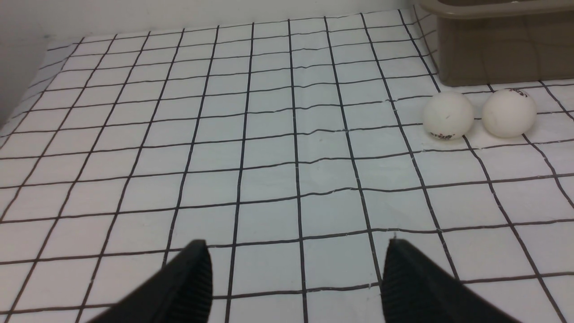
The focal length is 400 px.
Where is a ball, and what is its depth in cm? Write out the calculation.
Position in the image: (449, 111)
Endpoints: (448, 91), (448, 139)
Size in pixels = 139 - 91 = 48 px
Real size ≈ 3.9 cm
Depth = focal length * real size / size in pixels = 400 * 3.9 / 48 = 32.5 cm
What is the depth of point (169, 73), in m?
0.47
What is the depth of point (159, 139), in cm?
38.2
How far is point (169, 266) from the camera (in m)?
0.10
